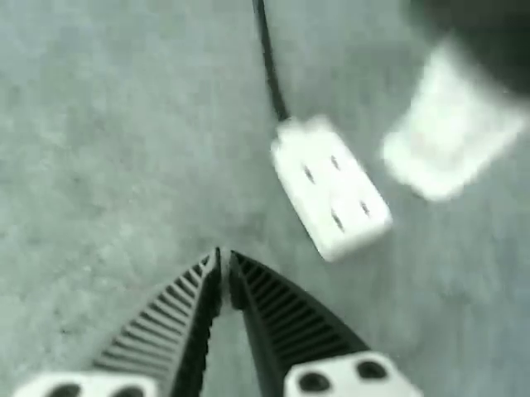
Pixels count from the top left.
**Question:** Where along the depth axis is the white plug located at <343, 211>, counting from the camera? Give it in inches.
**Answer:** 5.7 inches

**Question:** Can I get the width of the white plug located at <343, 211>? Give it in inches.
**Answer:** 1.2 inches

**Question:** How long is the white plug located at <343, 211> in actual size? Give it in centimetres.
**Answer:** 6.6 centimetres

